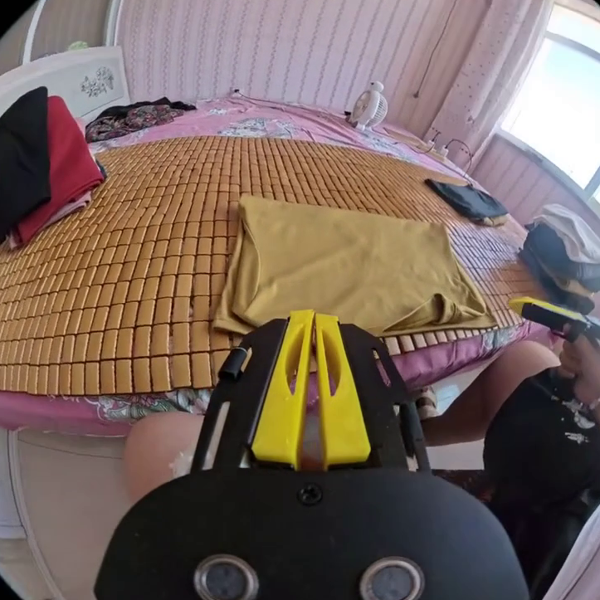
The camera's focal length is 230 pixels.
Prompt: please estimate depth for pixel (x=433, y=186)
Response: 0.801 m

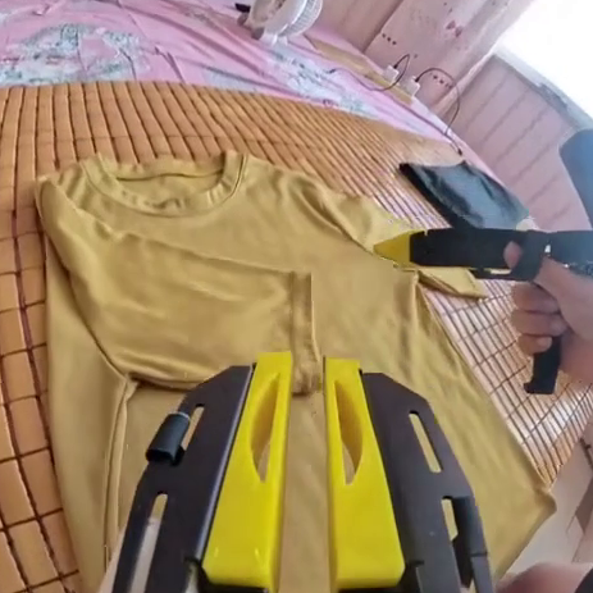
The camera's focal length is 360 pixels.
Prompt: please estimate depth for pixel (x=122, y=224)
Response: 0.376 m

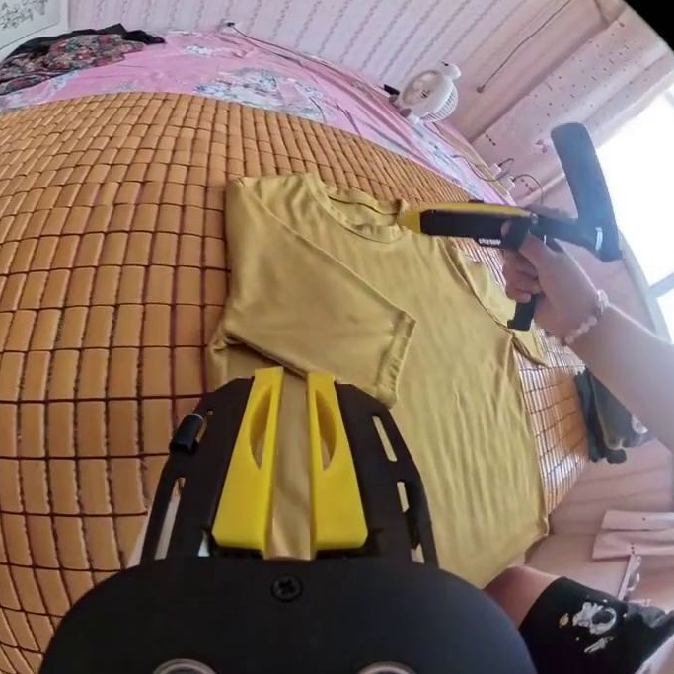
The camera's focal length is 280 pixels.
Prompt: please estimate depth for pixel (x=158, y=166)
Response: 0.282 m

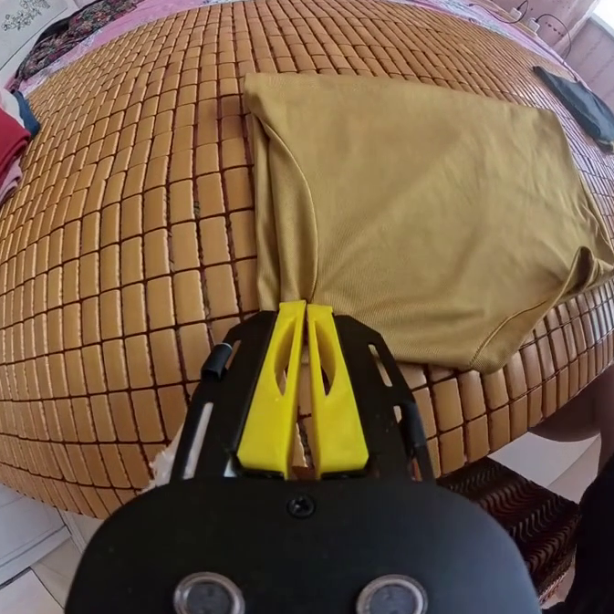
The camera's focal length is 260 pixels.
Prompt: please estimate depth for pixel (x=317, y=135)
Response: 0.229 m

